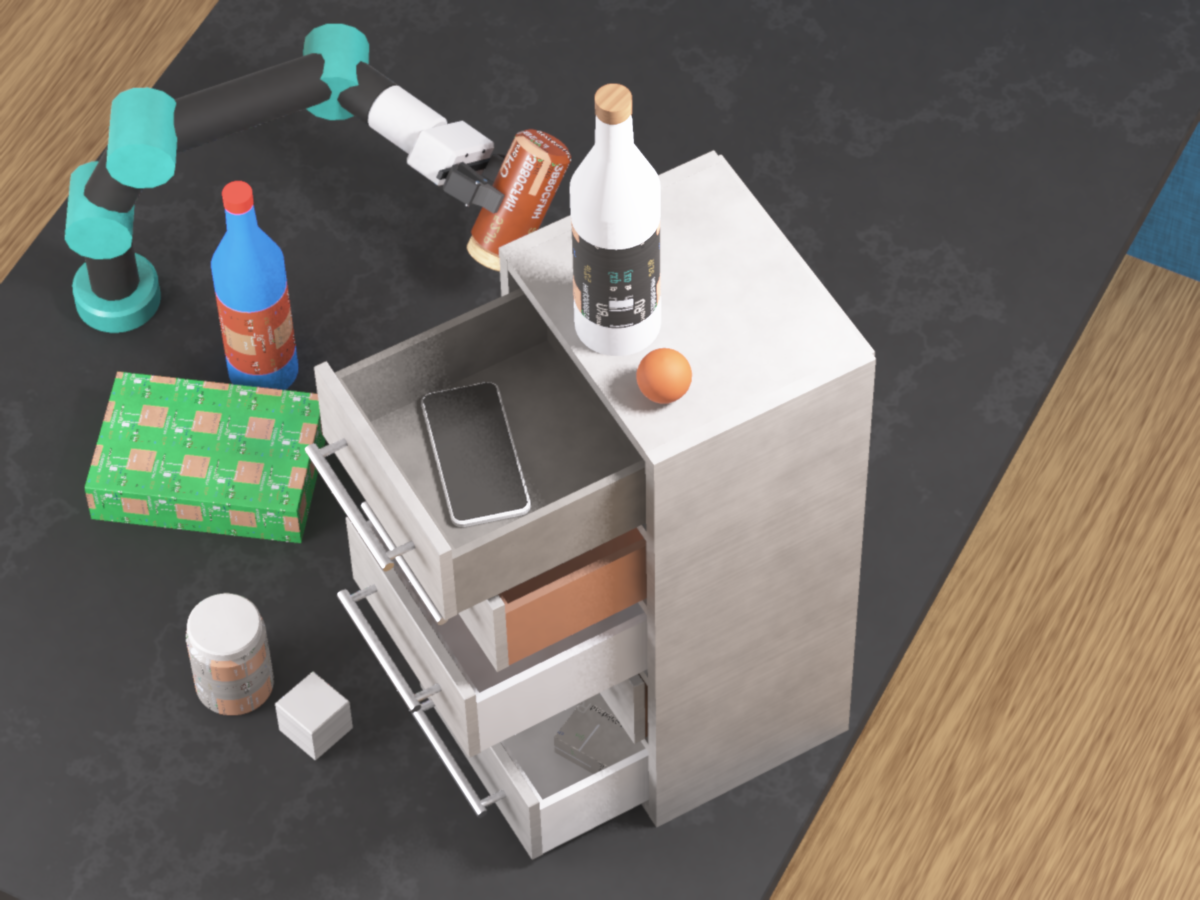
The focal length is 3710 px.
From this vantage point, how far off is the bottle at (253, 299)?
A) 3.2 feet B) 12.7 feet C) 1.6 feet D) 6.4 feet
B
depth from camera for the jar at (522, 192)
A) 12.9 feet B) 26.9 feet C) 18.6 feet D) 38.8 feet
A
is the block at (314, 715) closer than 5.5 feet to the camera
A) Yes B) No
B
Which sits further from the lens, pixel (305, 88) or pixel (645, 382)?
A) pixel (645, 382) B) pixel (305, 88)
B
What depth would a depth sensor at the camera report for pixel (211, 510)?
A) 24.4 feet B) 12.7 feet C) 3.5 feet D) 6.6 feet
B
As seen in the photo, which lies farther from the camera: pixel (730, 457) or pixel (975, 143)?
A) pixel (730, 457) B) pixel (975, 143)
B
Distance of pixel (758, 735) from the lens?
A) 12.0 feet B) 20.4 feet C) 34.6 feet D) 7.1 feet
A
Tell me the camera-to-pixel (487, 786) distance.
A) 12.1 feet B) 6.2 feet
A
